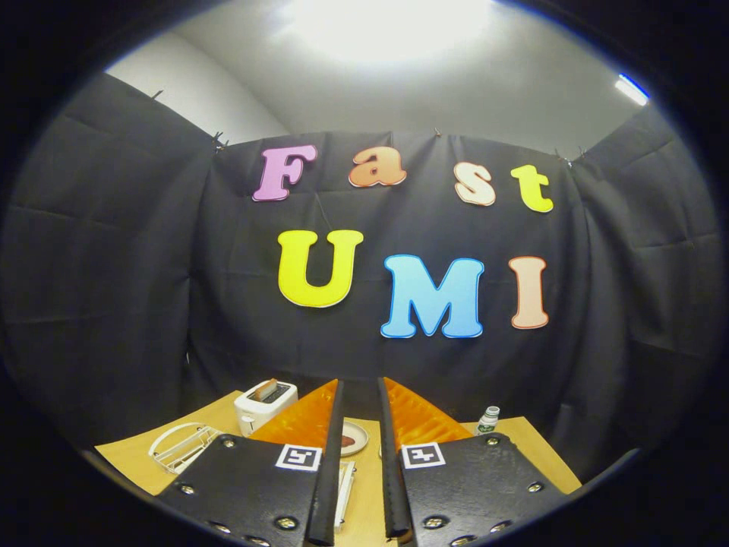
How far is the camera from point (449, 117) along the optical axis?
1604mm

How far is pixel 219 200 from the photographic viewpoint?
3.249ft

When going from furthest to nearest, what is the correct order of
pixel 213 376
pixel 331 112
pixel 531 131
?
pixel 331 112 → pixel 531 131 → pixel 213 376

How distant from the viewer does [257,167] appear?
3.393 feet

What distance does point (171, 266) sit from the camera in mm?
816

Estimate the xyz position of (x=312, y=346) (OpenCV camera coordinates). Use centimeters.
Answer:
(-18.2, 29.1, 81.9)

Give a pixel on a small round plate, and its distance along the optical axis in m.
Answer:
[352,439], 0.587 m

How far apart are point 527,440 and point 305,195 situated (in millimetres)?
1326

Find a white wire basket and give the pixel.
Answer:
[182, 447]

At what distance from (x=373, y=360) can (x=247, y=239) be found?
0.73 m

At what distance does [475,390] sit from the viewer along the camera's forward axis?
72.7 cm

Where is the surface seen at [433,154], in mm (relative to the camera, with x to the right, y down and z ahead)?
(299, -601, 949)

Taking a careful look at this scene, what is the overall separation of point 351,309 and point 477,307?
43.7 cm

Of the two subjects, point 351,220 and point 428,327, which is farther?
point 351,220

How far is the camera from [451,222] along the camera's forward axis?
0.87 m

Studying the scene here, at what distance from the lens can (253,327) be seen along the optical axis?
85.4 cm

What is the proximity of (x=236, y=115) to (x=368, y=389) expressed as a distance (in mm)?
2157

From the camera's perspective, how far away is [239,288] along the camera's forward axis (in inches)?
35.19

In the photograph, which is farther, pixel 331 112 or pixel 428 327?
pixel 331 112
